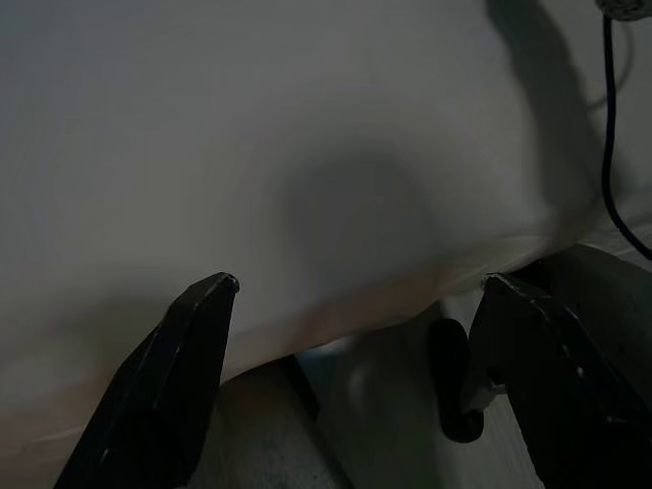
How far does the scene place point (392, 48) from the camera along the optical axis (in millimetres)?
271

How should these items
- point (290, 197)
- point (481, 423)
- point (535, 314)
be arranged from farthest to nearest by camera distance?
point (481, 423) → point (290, 197) → point (535, 314)

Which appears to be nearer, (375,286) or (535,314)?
(535,314)

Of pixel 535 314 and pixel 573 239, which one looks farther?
pixel 573 239

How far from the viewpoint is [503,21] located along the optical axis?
0.289m

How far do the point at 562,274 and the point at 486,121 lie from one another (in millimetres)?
178

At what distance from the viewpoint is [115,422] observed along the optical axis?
0.063m

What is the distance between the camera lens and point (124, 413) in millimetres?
64

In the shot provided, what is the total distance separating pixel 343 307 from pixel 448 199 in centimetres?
8.9

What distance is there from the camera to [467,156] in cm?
25.2

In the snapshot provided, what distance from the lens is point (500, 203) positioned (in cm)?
25.7

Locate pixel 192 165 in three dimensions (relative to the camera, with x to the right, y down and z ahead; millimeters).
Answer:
(-76, -43, 230)

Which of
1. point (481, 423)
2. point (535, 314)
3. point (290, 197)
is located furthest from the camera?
point (481, 423)

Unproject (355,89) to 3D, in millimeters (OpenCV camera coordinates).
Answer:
(15, -95, 255)

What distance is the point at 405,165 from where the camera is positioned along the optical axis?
9.56 inches

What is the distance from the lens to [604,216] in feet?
0.915

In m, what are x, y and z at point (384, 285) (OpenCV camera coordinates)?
(0.032, 0.025, 0.244)

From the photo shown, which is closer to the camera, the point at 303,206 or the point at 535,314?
the point at 535,314

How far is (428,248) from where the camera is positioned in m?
0.243

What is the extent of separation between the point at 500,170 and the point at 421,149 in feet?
0.175

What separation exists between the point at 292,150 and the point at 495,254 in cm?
14.2

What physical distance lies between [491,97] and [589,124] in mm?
69

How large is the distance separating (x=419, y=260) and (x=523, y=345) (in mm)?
156
